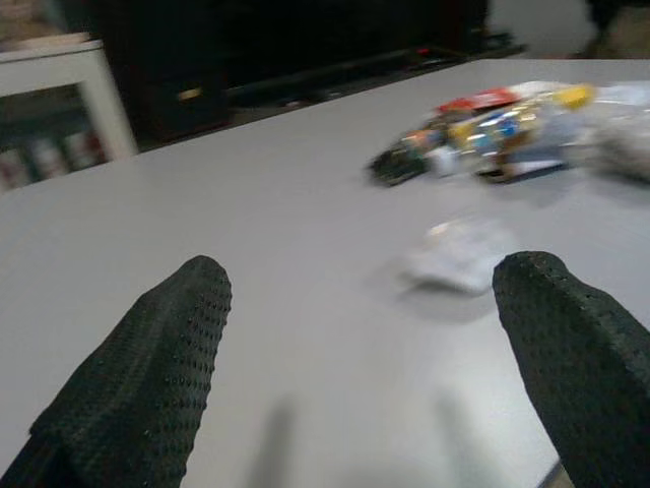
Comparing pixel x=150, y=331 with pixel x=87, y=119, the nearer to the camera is pixel x=150, y=331.
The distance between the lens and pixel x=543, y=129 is 38.1 cm.
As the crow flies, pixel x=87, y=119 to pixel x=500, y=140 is 102.0 cm.
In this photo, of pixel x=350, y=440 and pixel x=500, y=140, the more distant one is pixel x=500, y=140.
